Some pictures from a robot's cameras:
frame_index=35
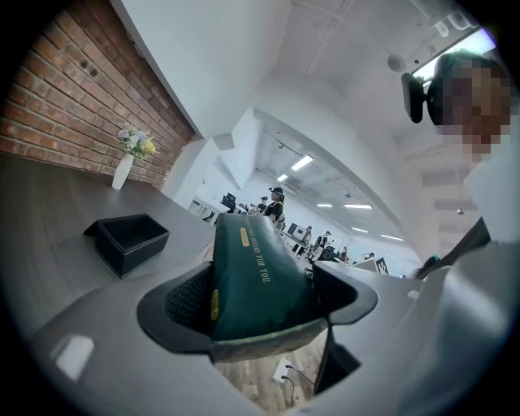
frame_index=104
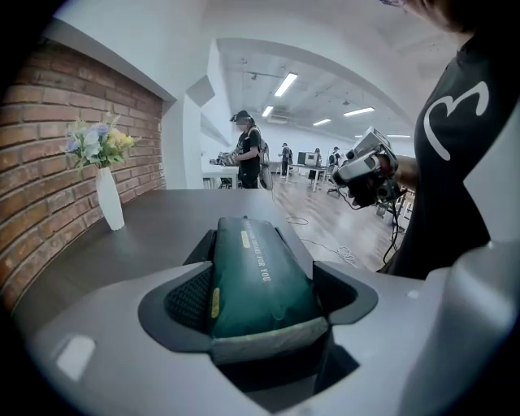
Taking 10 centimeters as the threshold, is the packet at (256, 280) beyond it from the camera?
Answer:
No.
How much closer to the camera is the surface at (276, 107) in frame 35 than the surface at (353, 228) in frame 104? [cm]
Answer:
58 centimeters.
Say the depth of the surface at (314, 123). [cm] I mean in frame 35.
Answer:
132 centimeters.
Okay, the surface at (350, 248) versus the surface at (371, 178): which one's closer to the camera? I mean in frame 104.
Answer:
The surface at (371, 178).
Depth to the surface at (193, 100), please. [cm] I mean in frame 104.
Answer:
76 centimeters.
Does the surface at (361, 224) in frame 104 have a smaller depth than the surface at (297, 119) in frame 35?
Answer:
No.
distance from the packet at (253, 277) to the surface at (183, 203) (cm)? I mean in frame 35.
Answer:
153 centimeters.
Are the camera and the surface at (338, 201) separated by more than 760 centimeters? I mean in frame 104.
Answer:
No.
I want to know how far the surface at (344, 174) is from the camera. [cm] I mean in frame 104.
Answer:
17 centimeters.
